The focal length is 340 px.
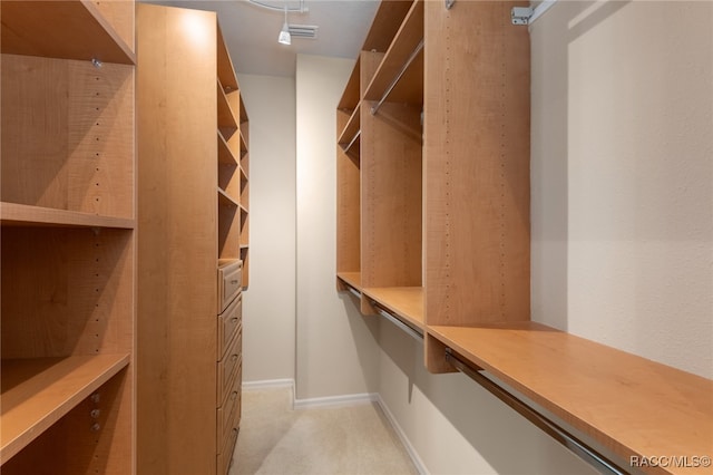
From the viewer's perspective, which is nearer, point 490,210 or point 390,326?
point 490,210

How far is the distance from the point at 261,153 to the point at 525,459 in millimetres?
2907

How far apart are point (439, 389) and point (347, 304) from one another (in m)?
1.25

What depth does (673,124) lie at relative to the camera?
697 millimetres

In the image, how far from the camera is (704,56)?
648 mm

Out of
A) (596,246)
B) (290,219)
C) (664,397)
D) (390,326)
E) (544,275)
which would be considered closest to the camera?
(664,397)

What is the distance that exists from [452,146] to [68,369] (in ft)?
3.85

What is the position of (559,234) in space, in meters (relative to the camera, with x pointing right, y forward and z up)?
(0.58, 0.99, 0.01)

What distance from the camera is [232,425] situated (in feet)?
6.77

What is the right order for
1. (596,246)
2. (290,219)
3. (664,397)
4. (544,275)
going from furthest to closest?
(290,219) > (544,275) > (596,246) > (664,397)

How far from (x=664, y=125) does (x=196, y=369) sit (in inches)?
74.5

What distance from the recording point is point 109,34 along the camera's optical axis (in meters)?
0.81

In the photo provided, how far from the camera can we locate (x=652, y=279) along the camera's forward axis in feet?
2.43

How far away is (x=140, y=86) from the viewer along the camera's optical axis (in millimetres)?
1589

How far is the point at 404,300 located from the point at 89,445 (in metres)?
1.14

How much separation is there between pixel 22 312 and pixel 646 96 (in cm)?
157

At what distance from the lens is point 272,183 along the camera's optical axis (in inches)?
125

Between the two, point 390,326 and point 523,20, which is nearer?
point 523,20

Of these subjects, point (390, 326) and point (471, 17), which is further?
point (390, 326)

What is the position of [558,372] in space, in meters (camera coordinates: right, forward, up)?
(0.40, 0.68, -0.27)

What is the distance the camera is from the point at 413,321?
45.1 inches

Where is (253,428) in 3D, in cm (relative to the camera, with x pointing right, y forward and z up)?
(-74, 246, -137)

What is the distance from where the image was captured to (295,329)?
114 inches
